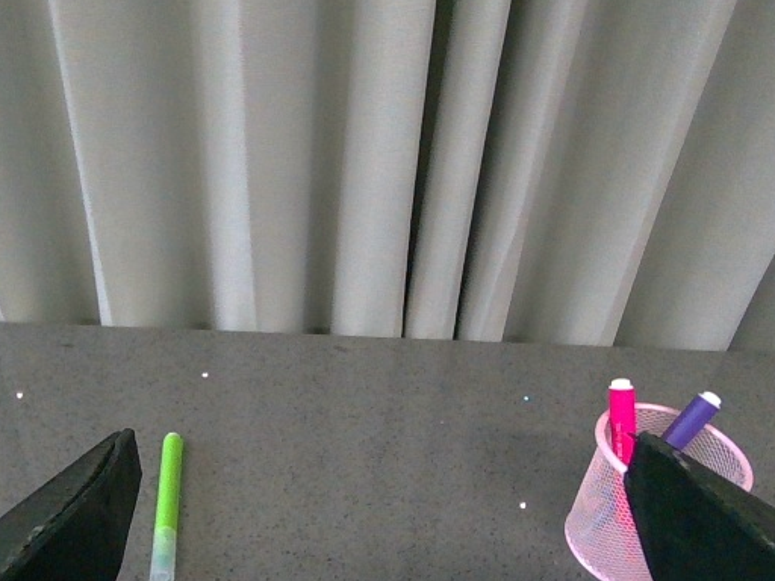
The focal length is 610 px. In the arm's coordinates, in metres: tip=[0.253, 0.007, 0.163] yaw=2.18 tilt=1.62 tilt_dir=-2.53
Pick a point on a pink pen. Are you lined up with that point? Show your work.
Pink pen: pixel (619, 389)
Going straight down, the gripper lands: below the image
Gap right in the image ≈ 0.176 m
Gap up in the image ≈ 0.227 m
Image right, in the arm's axes = (cos(yaw), sin(yaw)) = (cos(2.18), sin(2.18)) = (-0.572, 0.820)
Image up, in the arm's axes = (-sin(yaw), cos(yaw)) = (-0.820, -0.572)
Move = gap right × image right + gap up × image up = 0.176 × (-0.572, 0.820) + 0.227 × (-0.820, -0.572) = (-0.287, 0.014) m
Goal = tip + move = (0.253, 0.007) + (-0.287, 0.014) = (-0.034, 0.021) m
Length of the move = √((-0.287)² + 0.014²) = 0.287 m
Lined up (within 0.02 m)? 0.287 ≥ 0.02, so no
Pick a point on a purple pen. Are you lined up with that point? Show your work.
Purple pen: pixel (694, 418)
Going straight down, the gripper lands: below the image
Gap right in the image ≈ 0.225 m
Gap up in the image ≈ 0.223 m
Image right, in the arm's axes = (cos(yaw), sin(yaw)) = (cos(2.18), sin(2.18)) = (-0.572, 0.820)
Image up, in the arm's axes = (-sin(yaw), cos(yaw)) = (-0.820, -0.572)
Move = gap right × image right + gap up × image up = 0.225 × (-0.572, 0.820) + 0.223 × (-0.820, -0.572) = (-0.312, 0.057) m
Goal = tip + move = (0.253, 0.007) + (-0.312, 0.057) = (-0.059, 0.064) m
Length of the move = √((-0.312)² + 0.057²) = 0.317 m
Lined up (within 0.02 m)? 0.317 ≥ 0.02, so no
